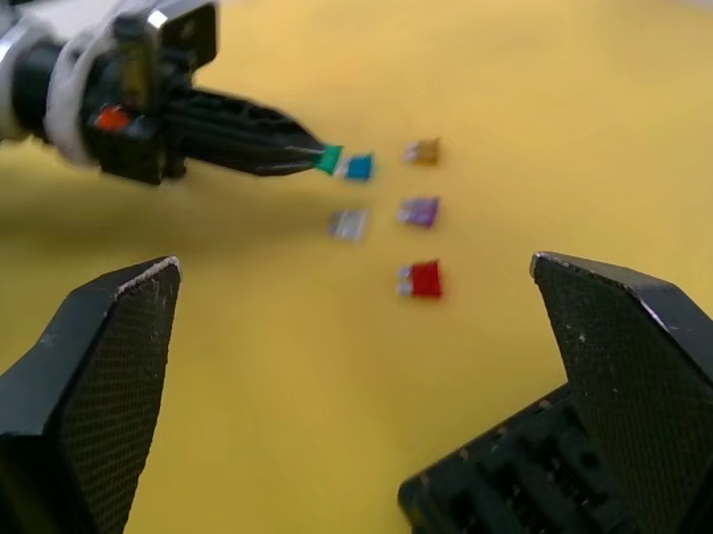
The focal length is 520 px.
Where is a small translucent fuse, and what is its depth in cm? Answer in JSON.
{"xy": [421, 276], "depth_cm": 23.4}
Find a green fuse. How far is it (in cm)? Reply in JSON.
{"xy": [330, 157], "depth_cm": 25.8}
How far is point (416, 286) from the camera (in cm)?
23.1
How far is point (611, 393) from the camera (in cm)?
7.8
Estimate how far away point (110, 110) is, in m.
0.237
